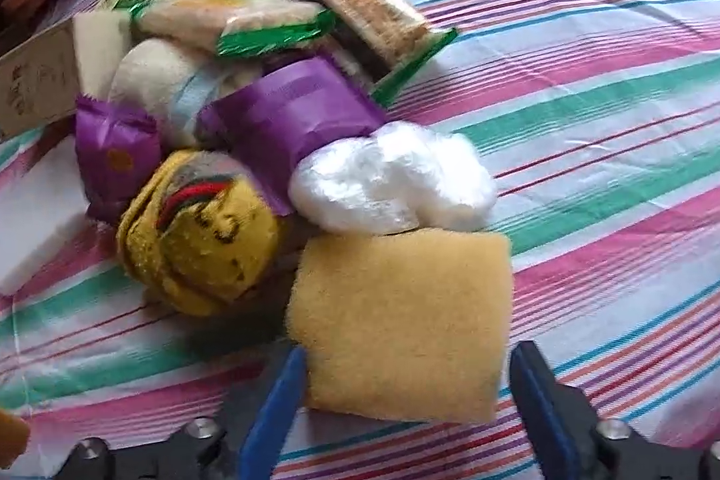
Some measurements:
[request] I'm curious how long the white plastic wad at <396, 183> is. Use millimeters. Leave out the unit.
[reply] 65
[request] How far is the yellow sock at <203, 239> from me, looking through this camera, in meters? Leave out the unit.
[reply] 0.114
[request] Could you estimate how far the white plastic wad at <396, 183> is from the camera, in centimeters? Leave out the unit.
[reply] 12.3
